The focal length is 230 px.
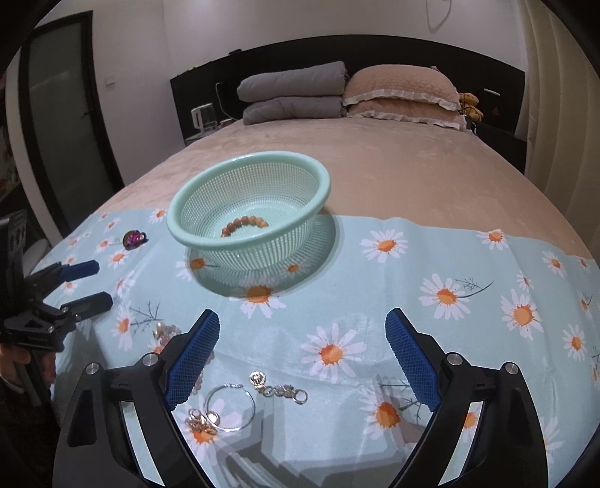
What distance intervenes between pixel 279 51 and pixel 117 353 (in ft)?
6.12

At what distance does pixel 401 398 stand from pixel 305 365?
0.09 meters

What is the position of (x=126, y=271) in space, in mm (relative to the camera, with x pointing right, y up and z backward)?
(-275, -35, -292)

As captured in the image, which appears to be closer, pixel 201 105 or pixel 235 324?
pixel 235 324

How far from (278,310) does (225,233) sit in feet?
0.49

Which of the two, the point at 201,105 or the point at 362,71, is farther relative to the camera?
the point at 201,105

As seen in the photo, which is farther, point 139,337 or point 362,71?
point 362,71

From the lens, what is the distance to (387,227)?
0.950 feet

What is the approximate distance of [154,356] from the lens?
66mm

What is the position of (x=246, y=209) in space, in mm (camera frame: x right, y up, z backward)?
(-84, 64, -360)

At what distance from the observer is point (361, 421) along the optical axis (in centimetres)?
13.6

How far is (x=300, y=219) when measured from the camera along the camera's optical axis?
8.35 inches

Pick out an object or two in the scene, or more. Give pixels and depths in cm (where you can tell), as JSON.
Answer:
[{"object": "silver hoop", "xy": [230, 407]}, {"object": "charm chain", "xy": [278, 389]}, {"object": "iridescent ornament", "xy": [134, 239], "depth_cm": 34.7}, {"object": "daisy-print cloth", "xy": [375, 270], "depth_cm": 24.1}, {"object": "orange bead bracelet", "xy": [244, 222]}, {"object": "mint mesh basket", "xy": [255, 255]}]

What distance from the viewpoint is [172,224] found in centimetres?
23.3

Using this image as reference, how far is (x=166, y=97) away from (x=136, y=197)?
1.81m

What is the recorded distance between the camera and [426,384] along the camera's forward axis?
64 millimetres

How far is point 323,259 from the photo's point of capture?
0.887ft

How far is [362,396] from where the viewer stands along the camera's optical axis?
0.496ft
